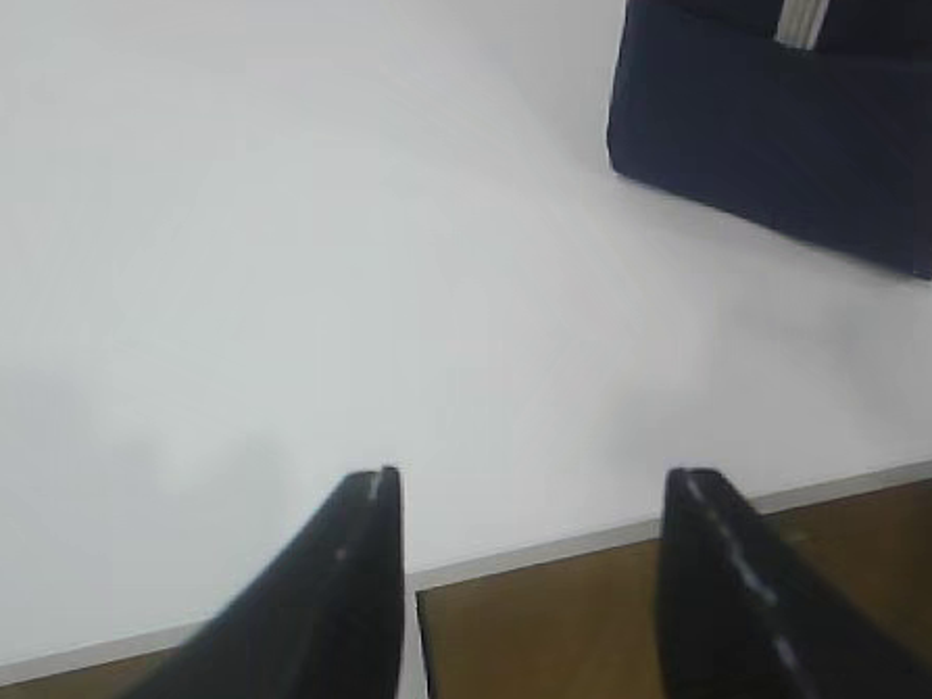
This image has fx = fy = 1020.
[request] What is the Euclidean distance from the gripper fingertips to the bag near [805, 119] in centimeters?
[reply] 28.9
